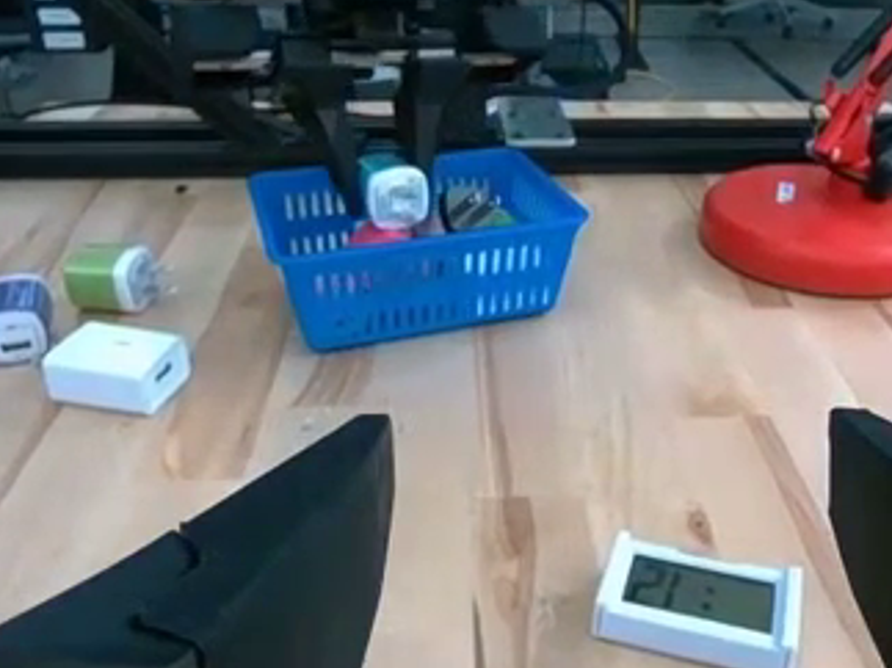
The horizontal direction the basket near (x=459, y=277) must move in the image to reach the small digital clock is right.
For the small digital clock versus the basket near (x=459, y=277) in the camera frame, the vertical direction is down.
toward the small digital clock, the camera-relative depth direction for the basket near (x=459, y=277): closer
